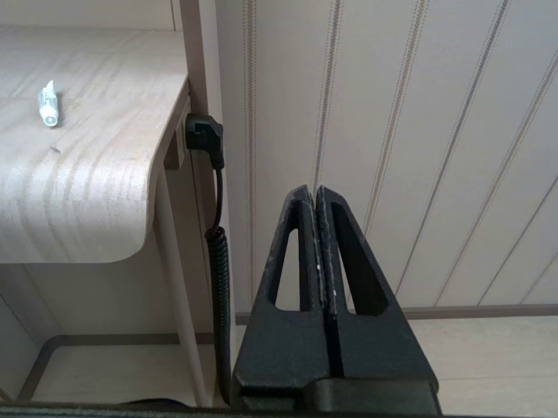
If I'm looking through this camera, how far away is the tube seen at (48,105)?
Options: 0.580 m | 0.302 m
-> 0.302 m
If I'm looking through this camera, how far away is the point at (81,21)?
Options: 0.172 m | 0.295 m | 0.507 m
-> 0.507 m
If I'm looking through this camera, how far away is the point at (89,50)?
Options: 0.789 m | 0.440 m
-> 0.440 m
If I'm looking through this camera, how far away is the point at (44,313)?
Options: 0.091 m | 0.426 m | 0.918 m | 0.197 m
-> 0.918 m
